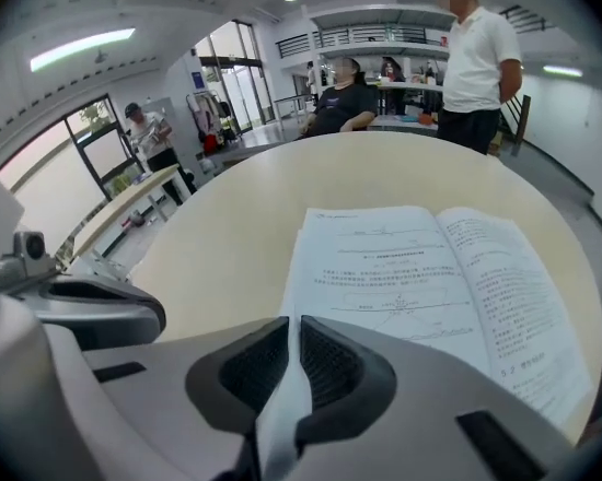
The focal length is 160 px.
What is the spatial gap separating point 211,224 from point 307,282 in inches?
9.17

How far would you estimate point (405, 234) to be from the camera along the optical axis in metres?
0.193

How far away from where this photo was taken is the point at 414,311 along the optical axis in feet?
0.428

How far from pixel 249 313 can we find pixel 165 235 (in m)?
0.307

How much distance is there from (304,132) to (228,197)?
1.392 meters

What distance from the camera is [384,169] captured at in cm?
32.4

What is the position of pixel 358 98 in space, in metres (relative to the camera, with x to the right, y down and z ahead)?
(0.463, -1.122, 1.030)

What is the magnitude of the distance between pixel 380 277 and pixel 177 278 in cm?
28.0

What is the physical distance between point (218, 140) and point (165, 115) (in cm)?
143.6

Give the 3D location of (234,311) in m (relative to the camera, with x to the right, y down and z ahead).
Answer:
(-0.072, 0.078, 0.166)

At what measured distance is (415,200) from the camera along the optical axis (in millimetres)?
234

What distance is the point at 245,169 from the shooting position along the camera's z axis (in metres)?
0.485

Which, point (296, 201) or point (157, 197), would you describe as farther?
point (157, 197)

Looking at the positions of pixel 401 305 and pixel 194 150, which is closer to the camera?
pixel 401 305

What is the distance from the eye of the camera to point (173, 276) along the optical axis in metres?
0.222

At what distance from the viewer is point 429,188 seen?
25.0 centimetres

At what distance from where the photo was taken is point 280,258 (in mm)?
209

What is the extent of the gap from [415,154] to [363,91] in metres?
1.176

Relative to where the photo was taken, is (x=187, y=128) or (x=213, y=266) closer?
(x=213, y=266)

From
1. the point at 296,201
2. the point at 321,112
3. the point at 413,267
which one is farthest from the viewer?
the point at 321,112

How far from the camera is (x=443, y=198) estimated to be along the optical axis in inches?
8.86

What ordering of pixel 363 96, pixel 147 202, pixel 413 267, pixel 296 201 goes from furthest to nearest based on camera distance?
pixel 147 202 > pixel 363 96 > pixel 296 201 > pixel 413 267

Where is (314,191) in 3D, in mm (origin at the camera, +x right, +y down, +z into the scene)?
(26, -93, 308)
